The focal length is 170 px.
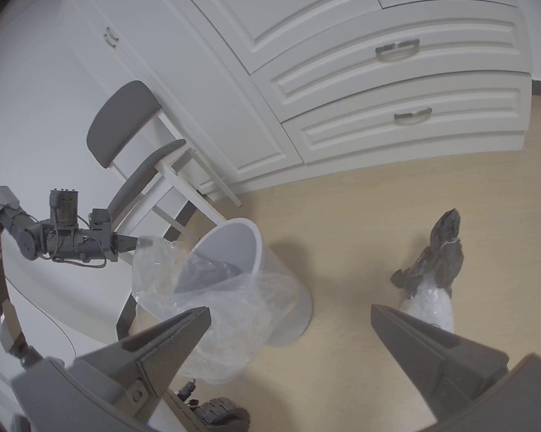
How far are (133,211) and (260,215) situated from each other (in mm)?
475

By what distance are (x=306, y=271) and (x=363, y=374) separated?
28.1 centimetres

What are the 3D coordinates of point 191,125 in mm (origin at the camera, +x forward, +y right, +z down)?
(701, -353, -399)

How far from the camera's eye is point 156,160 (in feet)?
1.237

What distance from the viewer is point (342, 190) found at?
565 millimetres

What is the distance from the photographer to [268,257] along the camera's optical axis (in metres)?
0.255

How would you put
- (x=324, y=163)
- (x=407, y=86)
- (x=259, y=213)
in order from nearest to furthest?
1. (x=407, y=86)
2. (x=324, y=163)
3. (x=259, y=213)

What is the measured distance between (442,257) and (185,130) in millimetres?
960

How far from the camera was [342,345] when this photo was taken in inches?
11.02

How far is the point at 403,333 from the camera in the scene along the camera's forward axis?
0.053 metres

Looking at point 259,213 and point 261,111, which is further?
point 259,213

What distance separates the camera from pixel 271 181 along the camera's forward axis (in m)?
0.831

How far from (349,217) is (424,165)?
30.2 centimetres

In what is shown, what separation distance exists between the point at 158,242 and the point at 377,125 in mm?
629

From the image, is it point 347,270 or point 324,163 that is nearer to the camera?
point 347,270

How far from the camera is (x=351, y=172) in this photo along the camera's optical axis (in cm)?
59.6

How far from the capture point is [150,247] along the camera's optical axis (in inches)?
11.62

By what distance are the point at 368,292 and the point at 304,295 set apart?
0.456 feet

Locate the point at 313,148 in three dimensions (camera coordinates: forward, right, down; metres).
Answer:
(0.591, 0.150, -0.241)

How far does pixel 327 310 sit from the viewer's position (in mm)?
347

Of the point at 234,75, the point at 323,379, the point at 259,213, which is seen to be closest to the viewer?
the point at 323,379

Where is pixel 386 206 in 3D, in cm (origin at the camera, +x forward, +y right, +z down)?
(42.3, 32.1, -2.9)

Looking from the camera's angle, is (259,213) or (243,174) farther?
(243,174)
